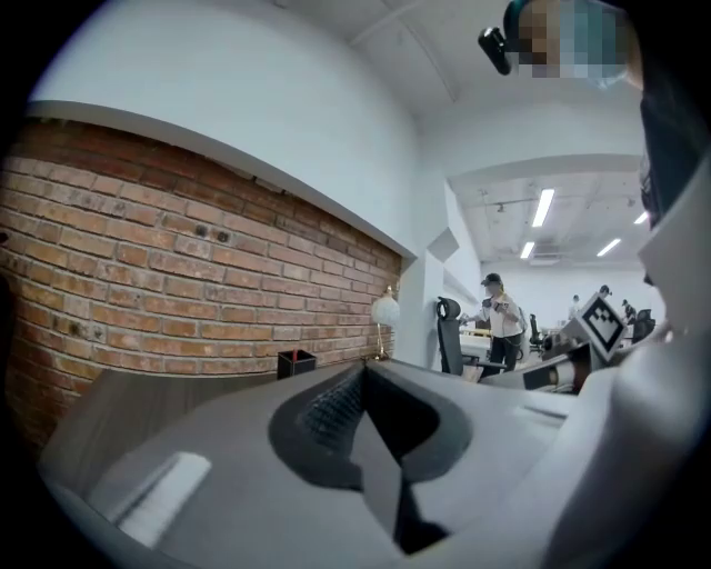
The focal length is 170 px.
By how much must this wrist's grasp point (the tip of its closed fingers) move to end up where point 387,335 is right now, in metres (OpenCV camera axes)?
(0.191, 0.304, 0.959)

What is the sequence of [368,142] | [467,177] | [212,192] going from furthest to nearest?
[467,177]
[368,142]
[212,192]

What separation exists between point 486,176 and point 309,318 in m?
1.614

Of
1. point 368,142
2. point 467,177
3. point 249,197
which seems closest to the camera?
point 249,197

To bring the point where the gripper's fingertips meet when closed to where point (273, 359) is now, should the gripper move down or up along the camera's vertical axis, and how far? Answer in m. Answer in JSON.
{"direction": "down", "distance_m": 0.235}

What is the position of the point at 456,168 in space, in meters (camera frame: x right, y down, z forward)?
(0.799, -0.916, 1.082)

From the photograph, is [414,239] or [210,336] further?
[414,239]

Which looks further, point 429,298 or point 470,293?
point 470,293

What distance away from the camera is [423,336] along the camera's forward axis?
1.053 m

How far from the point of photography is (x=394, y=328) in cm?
113.8

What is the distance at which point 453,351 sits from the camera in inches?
39.81

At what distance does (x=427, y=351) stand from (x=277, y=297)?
104.8 cm

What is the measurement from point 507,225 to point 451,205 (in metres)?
3.153

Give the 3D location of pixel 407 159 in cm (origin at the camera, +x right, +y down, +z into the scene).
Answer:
(39.0, -95.4, 110.6)

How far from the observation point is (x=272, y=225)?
55.8cm

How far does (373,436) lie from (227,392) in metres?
0.400

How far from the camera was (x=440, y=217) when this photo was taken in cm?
104.5

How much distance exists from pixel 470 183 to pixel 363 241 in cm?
111.9

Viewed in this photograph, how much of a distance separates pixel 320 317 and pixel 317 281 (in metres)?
0.155

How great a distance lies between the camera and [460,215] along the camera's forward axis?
8.482 feet

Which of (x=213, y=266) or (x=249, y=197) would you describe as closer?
(x=213, y=266)

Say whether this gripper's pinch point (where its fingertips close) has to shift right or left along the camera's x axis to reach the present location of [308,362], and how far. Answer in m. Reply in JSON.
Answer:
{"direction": "left", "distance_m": 0.151}

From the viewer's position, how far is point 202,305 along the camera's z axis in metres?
0.390

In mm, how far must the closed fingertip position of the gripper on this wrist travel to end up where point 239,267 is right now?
545

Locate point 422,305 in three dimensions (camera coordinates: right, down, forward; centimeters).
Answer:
(43.1, 15.7, 105.2)

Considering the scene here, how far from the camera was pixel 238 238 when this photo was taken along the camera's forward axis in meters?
0.471

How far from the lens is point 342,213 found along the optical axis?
2.241 ft
